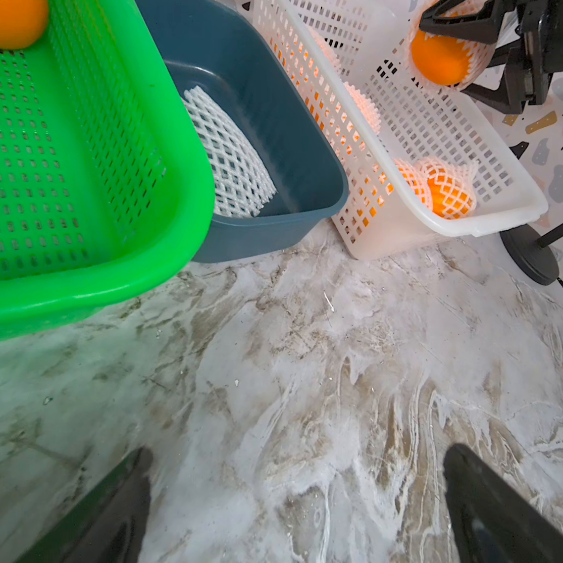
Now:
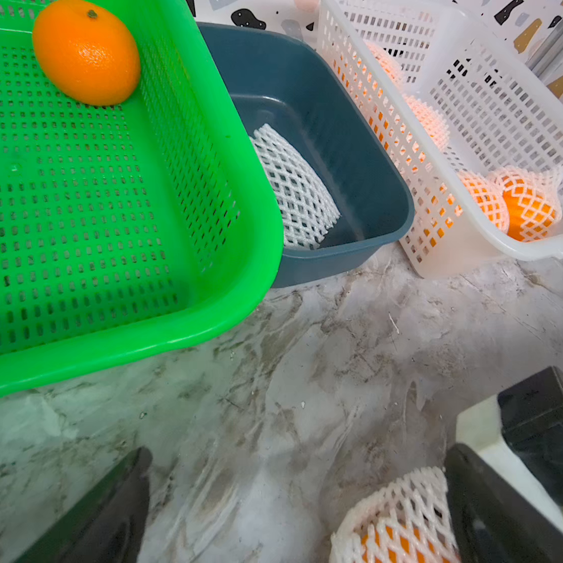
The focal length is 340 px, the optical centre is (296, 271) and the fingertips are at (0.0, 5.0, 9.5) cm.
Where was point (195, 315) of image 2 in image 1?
[110, 270]
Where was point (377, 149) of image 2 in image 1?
[313, 127]
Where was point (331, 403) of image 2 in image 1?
[267, 380]
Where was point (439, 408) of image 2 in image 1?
[371, 381]
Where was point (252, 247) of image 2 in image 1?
[180, 202]
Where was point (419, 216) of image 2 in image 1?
[353, 197]
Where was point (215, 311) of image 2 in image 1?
[135, 266]
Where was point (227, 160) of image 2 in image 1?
[151, 112]
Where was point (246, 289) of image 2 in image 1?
[172, 245]
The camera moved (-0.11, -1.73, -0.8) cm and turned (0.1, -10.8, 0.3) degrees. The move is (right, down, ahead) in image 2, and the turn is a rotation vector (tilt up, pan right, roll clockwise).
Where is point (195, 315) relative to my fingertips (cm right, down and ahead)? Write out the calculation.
Same point in image 1: (110, 270)
Lens distortion: small
Corrected for the turn = (110, 270) rotated by (-0.1, 10.8, -0.3) degrees = (186, 271)
Shift in y = 271 - 315 = -44 px
Pixels from centre = 271 - 271 = 0 px
Depth = (focal length * move down - pixels from centre * move ahead) / shift = (340 * (-1.73) - 0 * (-0.8)) / (-44) = (-588.2 - 0) / (-44) = -588.2 / (-44) = 13.4 cm
Right of the camera = (x - centre x) * depth / focal length = (195 - 296) * 13.4 / 340 = -4.0 cm
Down from the camera = (y - centre y) * depth / focal length = (315 - 271) * 13.4 / 340 = 1.7 cm
From the fingertips = (right, down, depth) - fingertips = (-4.0, 1.7, 13.4) - (0.0, 5.0, 9.5) = (-4.0, -3.3, 3.9) cm
Between the fingers? no
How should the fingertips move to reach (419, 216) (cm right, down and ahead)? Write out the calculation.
Same point in image 1: (353, 197)
Lens distortion: small
Corrected for the turn = (353, 197) rotated by (-0.1, 10.8, -0.3) degrees = (421, 193)
Shift in y = 193 - 216 = -23 px
Pixels from centre = 193 - 271 = -78 px
Depth = (focal length * move down - pixels from centre * move ahead) / shift = (340 * (-1.73) - (-78) * (-0.8)) / (-23) = (-588.2 - 62.4) / (-23) = -650.6 / (-23) = 28.3 cm
Right of the camera ~ 10.2 cm
Down from the camera ~ -4.3 cm
From the fingertips = (right, down, depth) - fingertips = (10.2, -4.3, 28.3) - (0.0, 5.0, 9.5) = (10.2, -9.3, 18.8) cm
Between the fingers? no
